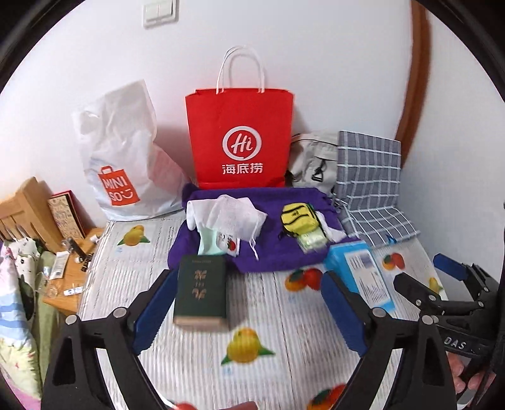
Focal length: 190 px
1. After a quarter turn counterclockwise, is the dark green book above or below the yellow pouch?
Below
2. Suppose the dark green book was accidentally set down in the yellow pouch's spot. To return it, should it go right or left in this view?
Left
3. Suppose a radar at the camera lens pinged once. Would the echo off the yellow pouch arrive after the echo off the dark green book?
Yes
